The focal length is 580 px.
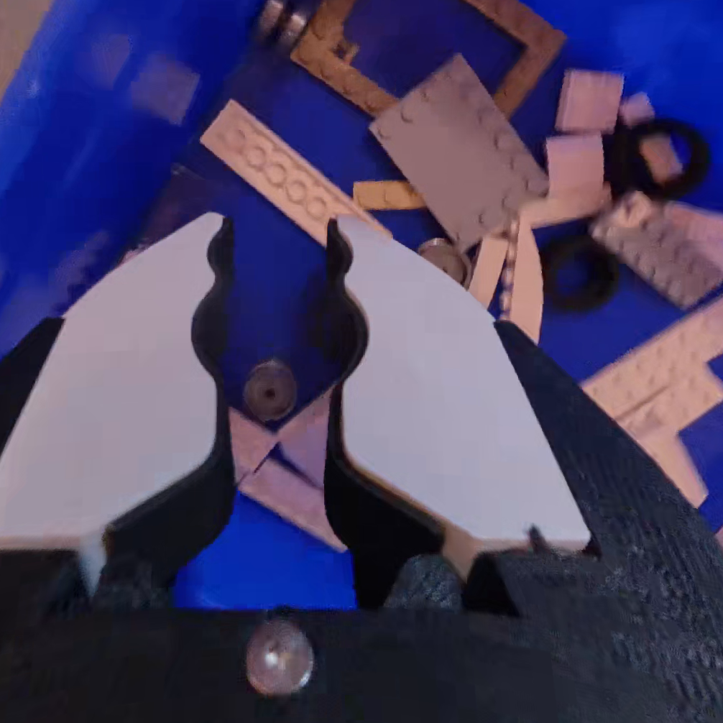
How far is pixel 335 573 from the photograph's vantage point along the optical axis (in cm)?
22.5

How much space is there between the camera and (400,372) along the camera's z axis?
0.09 meters

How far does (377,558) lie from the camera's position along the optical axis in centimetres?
7.8

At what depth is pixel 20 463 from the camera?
0.226 feet

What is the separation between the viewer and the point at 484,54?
16.3cm

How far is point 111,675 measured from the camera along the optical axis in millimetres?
51

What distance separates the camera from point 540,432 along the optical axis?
82 millimetres

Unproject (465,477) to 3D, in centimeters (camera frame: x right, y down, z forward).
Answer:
(1.2, 1.3, 7.6)

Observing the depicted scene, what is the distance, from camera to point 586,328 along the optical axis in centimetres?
20.4

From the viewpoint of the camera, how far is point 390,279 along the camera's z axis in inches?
4.11

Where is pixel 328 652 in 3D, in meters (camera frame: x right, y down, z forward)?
(-0.004, 0.024, 0.056)
